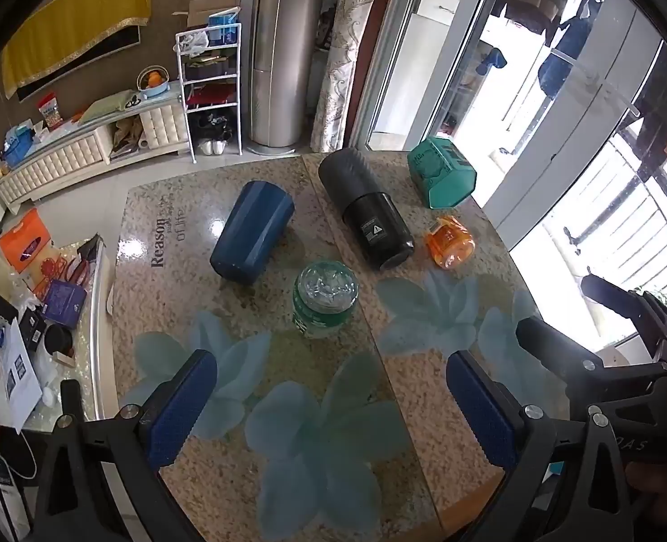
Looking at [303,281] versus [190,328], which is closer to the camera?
[303,281]

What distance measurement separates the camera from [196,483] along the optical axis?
0.662 feet

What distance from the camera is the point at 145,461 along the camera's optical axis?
0.045 meters

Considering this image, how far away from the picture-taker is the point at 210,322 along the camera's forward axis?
11.76 inches

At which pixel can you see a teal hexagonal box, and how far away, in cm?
[440, 178], 39.4 cm

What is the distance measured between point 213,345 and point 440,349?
11.01 inches

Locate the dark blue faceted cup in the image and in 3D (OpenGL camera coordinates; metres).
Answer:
[252, 232], at (-0.092, 0.044, -0.304)

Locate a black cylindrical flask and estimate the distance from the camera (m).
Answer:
[368,211], 0.337 m

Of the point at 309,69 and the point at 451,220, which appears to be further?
the point at 309,69

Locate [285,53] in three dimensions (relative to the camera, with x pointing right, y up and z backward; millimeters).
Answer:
(-246, 1113, -1076)

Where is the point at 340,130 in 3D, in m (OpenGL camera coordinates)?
(0.042, 0.838, -1.503)

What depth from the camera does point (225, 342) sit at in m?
0.291

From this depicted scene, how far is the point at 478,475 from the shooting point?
24.5 cm

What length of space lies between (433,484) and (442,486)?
0.016 meters

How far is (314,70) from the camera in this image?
1.291m

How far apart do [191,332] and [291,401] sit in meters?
0.140

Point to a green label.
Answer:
(323,320)

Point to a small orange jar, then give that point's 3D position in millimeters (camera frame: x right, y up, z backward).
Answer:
[449, 240], at (157, 41, -349)

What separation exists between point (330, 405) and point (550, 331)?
9.33 inches

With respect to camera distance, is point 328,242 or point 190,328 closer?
point 190,328

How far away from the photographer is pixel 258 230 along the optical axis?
307mm

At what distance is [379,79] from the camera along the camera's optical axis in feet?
4.193
